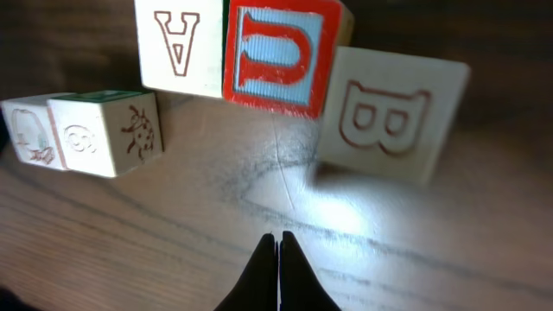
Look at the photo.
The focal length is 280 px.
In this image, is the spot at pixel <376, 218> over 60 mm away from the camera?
Yes.
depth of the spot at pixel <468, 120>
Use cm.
8.9 cm.
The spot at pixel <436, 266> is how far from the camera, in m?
0.108 m.
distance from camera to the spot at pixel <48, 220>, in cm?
19.8 cm.
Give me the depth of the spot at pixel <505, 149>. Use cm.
8.8 cm.
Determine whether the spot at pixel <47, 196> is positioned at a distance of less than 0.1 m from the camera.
No.
